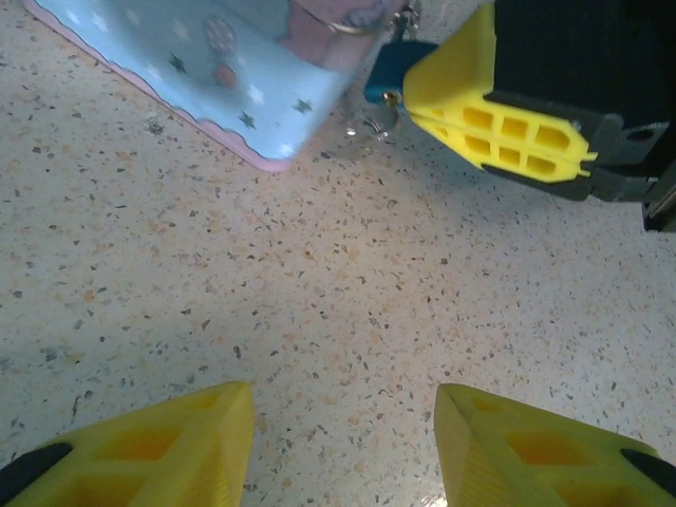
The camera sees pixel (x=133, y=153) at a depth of 15.3 centimeters.
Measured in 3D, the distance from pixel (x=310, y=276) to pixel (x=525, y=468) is 11.3 centimeters.
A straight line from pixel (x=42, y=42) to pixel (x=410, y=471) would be 21.2 centimeters long.
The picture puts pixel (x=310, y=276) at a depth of 16.3 centimeters.
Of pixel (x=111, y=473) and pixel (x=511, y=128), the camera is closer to pixel (x=111, y=473).
